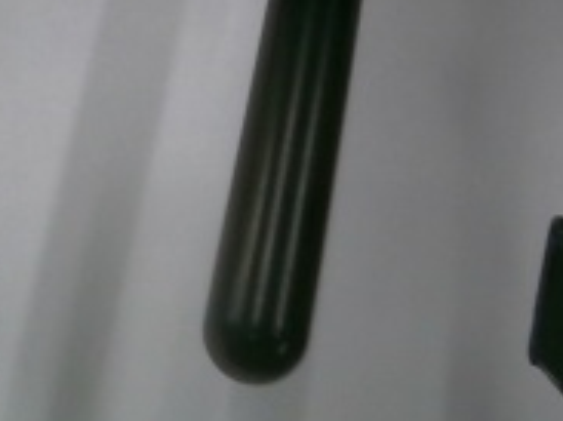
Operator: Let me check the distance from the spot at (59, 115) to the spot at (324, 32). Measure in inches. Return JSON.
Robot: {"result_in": 3}
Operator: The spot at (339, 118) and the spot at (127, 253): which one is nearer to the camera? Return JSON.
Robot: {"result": "spot at (339, 118)"}
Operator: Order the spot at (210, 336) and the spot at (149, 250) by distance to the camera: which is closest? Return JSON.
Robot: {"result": "spot at (210, 336)"}
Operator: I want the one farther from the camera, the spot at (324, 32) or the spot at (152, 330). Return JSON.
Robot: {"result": "spot at (152, 330)"}
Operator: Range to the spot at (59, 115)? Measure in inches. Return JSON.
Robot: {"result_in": 6}
